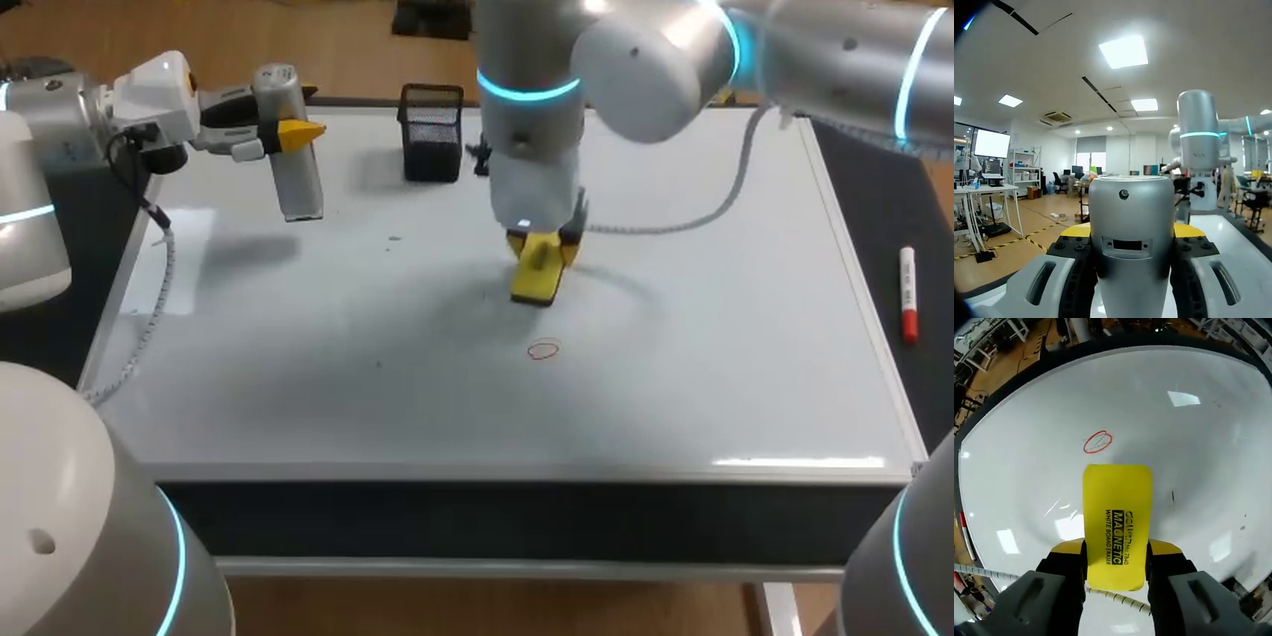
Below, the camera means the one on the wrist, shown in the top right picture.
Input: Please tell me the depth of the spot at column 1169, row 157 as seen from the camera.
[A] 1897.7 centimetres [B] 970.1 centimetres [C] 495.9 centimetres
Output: [C]
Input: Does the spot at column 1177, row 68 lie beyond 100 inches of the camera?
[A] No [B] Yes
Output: [A]
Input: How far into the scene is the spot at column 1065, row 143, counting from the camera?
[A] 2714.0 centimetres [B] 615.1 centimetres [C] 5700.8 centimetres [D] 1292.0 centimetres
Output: [B]
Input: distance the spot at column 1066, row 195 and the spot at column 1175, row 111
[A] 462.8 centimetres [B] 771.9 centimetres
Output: [A]
